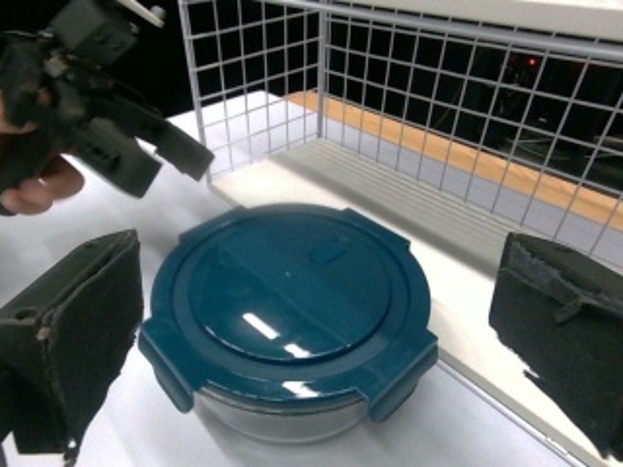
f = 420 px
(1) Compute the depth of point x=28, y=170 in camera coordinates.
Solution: About 26.2 centimeters.
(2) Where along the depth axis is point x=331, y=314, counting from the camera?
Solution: About 20.8 centimeters.
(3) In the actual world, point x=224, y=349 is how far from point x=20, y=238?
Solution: About 28.1 centimeters.
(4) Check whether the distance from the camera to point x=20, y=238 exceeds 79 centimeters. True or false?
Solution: False.
